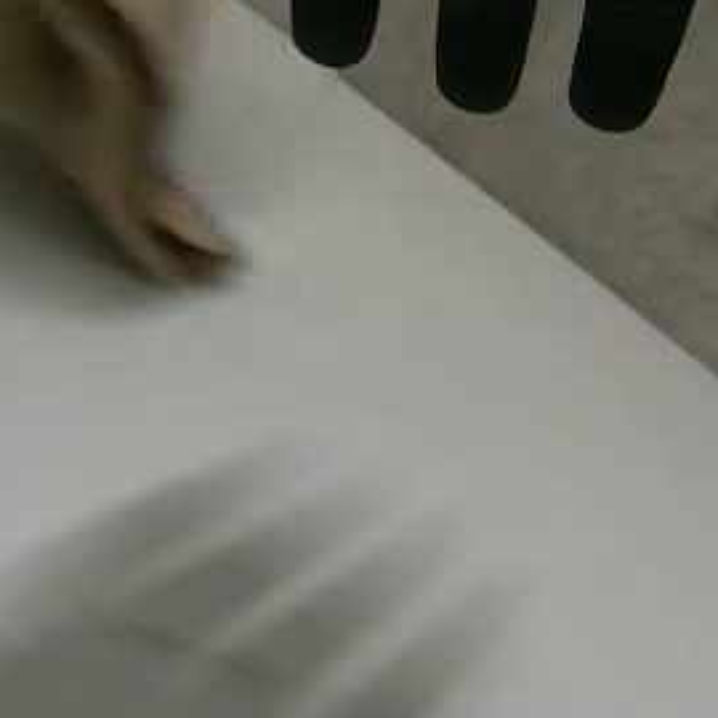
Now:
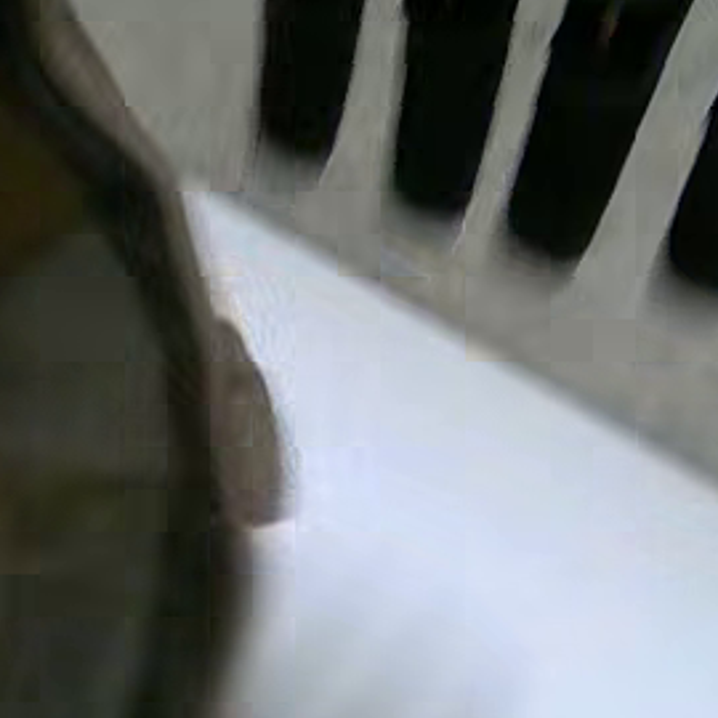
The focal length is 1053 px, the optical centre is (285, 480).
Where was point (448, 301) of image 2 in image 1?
[600, 254]
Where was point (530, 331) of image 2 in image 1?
[675, 292]
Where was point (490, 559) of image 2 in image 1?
[622, 467]
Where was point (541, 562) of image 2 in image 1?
[666, 481]
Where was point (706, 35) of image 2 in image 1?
out of view
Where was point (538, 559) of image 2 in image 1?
[663, 478]
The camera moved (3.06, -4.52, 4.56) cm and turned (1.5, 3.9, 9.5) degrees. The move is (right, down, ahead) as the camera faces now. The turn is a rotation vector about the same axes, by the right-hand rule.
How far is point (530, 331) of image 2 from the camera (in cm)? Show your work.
In image 1: (675, 292)
Lens distortion: small
With the camera's turn undone = (675, 292) rotated by (-1.5, -3.9, -9.5) degrees = (561, 270)
Shift in y = 270 - 331 = -61 px
Pixels from centre = 270 - 480 = -210 px
Depth = (focal length * move down - pixels from centre * move ahead) / shift = (1053 * (-4.52) - (-210) * 4.56) / (-61) = (-4759.56 - (-957.6)) / (-61) = -3801.96 / (-61) = 62.3 cm
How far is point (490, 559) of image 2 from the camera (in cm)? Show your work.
In image 1: (622, 467)
Lens distortion: small
With the camera's turn undone = (622, 467) rotated by (-1.5, -3.9, -9.5) degrees = (540, 446)
Shift in y = 446 - 559 = -113 px
Pixels from centre = 446 - 480 = -34 px
Depth = (focal length * move down - pixels from centre * move ahead) / shift = (1053 * (-4.52) - (-34) * 4.56) / (-113) = (-4759.56 - (-155.04)) / (-113) = -4604.52 / (-113) = 40.7 cm
